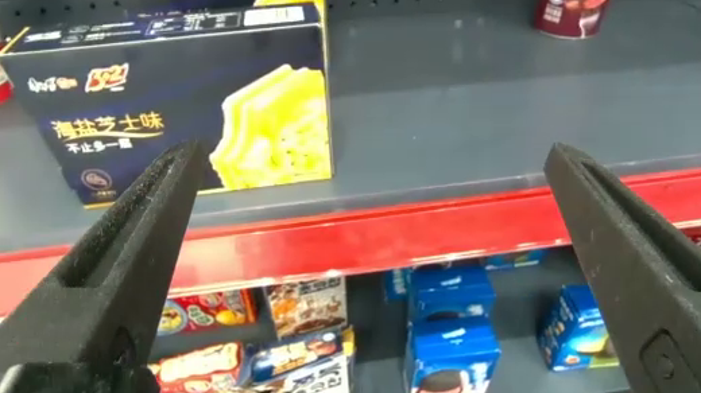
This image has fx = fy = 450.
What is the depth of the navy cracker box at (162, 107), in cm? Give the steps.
Actual span ~ 15.6 cm
Opposite edges: (34, 119), (327, 92)
Span in pixels = sqrt((327 - 34)**2 + (119 - 92)**2) = 294 px
Depth = focal length * actual span / span in pixels = 450 * 15.6 / 294 = 23.9 cm
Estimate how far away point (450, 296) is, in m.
0.538
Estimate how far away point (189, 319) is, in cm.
63.9
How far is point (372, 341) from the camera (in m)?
0.631
